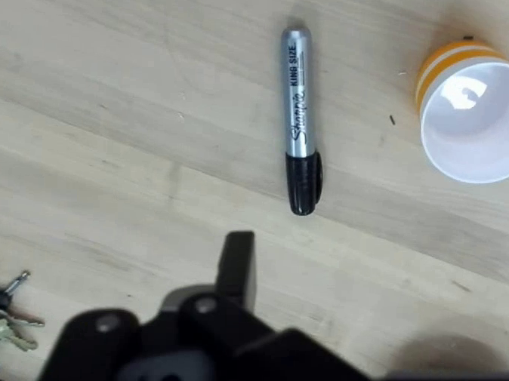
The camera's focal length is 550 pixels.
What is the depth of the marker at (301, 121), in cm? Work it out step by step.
True span ≈ 13.9 cm
Edges: (296, 27), (306, 214)
Span in pixels = √((306 − 296)² + (214 − 27)²) = 187 px
Depth = focal length × true span ÷ span in pixels = 550 × 13.9 ÷ 187 = 40.9 cm
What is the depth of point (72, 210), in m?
0.467
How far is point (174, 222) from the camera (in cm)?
46.4
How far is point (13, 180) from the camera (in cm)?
46.0
